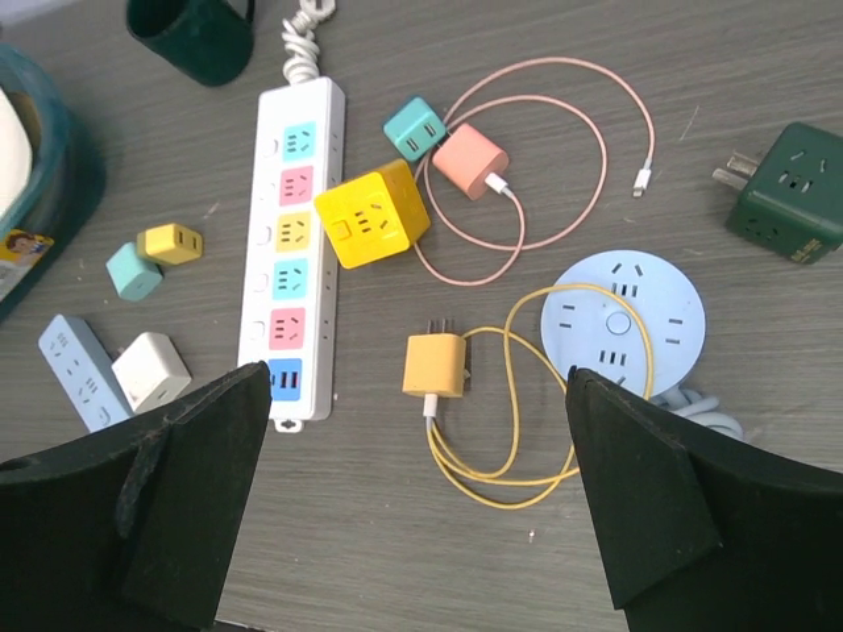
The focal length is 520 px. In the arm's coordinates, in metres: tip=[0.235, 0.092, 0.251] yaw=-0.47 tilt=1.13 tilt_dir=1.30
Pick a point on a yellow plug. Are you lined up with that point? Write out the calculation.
Yellow plug: pixel (435, 368)
Going straight down, the gripper lands at: (546, 409)
Gap right in the picture ≈ -0.072 m
Gap up in the picture ≈ 0.029 m
Picture right, in the arm's axes = (cos(yaw), sin(yaw)) = (cos(-0.47), sin(-0.47)) = (0.892, -0.453)
Picture up, in the arm's axes = (-sin(yaw), cos(yaw)) = (0.453, 0.892)
Move = gap right * picture right + gap up * picture up = -0.072 * (0.892, -0.453) + 0.029 * (0.453, 0.892) = (-0.051, 0.058) m
New position = tip + move = (0.235, 0.092) + (-0.051, 0.058) = (0.184, 0.150) m
Length of the move = sqrt((-0.051)^2 + 0.058^2) = 0.077 m
Lined up (within 0.02 m)? 0.077 >= 0.02, so no
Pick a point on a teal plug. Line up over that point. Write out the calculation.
Teal plug: pixel (414, 128)
Going straight down, the gripper lands at: (546, 409)
Gap right in the picture ≈ -0.085 m
Gap up in the picture ≈ 0.215 m
Picture right, in the arm's axes = (cos(yaw), sin(yaw)) = (cos(-0.47), sin(-0.47)) = (0.892, -0.453)
Picture up, in the arm's axes = (-sin(yaw), cos(yaw)) = (0.453, 0.892)
Move = gap right * picture right + gap up * picture up = -0.085 * (0.892, -0.453) + 0.215 * (0.453, 0.892) = (0.022, 0.230) m
New position = tip + move = (0.235, 0.092) + (0.022, 0.230) = (0.257, 0.322) m
Length of the move = sqrt(0.022^2 + 0.230^2) = 0.231 m
Lined up already (within 0.02 m)? 0.231 >= 0.02, so no
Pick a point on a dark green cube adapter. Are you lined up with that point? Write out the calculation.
Dark green cube adapter: pixel (788, 210)
Going straight down, the gripper lands at: (546, 409)
Gap right in the picture ≈ 0.146 m
Gap up in the picture ≈ 0.107 m
Picture right, in the arm's axes = (cos(yaw), sin(yaw)) = (cos(-0.47), sin(-0.47)) = (0.892, -0.453)
Picture up, in the arm's axes = (-sin(yaw), cos(yaw)) = (0.453, 0.892)
Move = gap right * picture right + gap up * picture up = 0.146 * (0.892, -0.453) + 0.107 * (0.453, 0.892) = (0.179, 0.029) m
New position = tip + move = (0.235, 0.092) + (0.179, 0.029) = (0.414, 0.121) m
Length of the move = sqrt(0.179^2 + 0.029^2) = 0.181 m
Lined up (within 0.02 m)? 0.181 >= 0.02, so no
